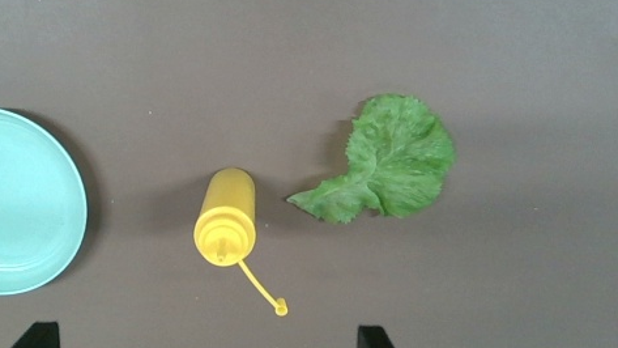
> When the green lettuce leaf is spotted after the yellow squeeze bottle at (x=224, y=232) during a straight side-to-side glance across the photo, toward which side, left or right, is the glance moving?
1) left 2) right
2
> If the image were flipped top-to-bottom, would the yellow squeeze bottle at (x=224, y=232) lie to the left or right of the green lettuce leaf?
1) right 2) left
2
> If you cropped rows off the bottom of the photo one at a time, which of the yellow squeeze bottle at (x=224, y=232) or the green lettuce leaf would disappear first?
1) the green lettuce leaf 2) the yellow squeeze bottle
2
